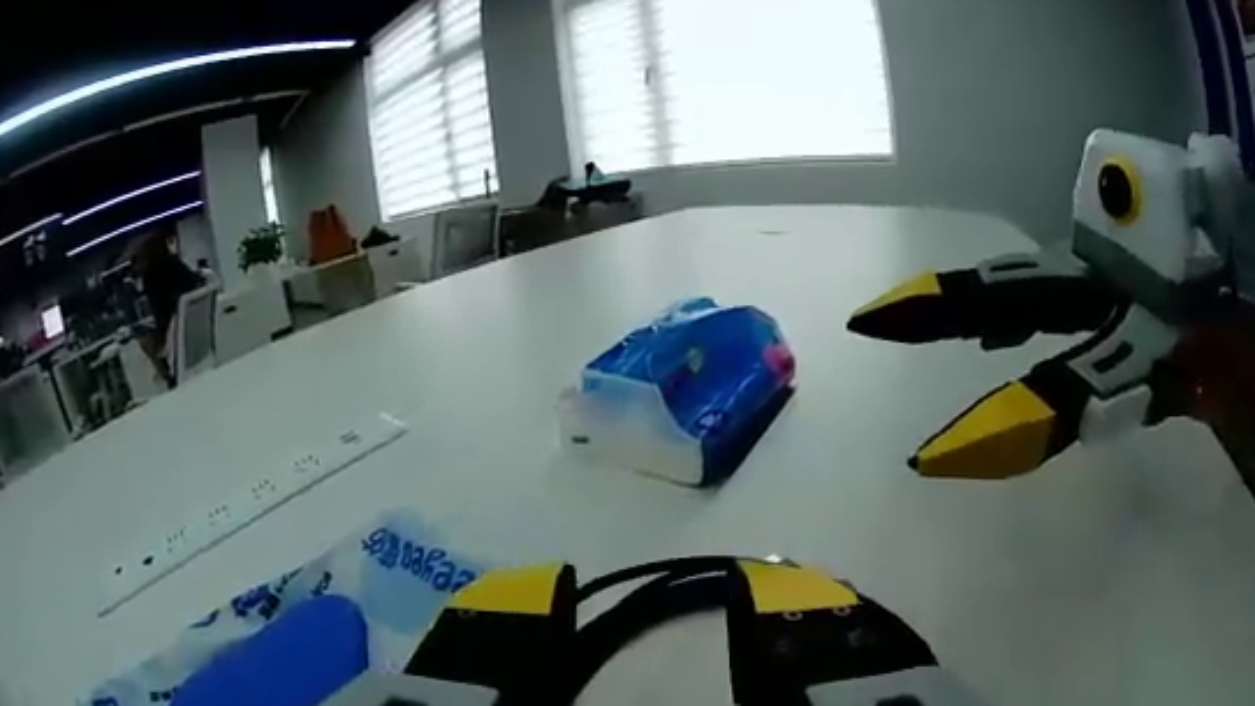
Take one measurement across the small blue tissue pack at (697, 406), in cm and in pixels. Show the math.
True span ≈ 9.4 cm
Edge pixels: (621, 342), (749, 449)
Span in pixels = √((749 - 621)² + (449 - 342)²) = 167 px
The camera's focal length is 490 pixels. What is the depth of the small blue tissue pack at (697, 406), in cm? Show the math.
Distance = focal length × true span / span in pixels = 490 × 9.4 / 167 = 27.6 cm
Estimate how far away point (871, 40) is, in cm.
170.4
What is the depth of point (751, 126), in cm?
212.2
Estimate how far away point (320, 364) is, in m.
0.522
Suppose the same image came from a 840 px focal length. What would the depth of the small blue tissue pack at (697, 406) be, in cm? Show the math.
Distance = focal length × true span / span in pixels = 840 × 9.4 / 167 = 47.3 cm
